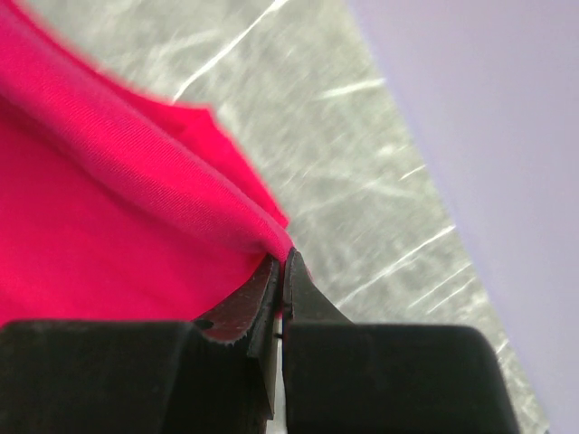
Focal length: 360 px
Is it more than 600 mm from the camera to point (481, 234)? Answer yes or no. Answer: No.
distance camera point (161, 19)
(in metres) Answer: Point (161, 19) sits about 0.199 m away.
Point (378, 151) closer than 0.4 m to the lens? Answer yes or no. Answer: Yes.
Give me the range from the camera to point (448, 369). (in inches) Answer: Depth: 1.2 in.
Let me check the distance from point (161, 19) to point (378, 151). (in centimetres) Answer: 17.5 cm or so.
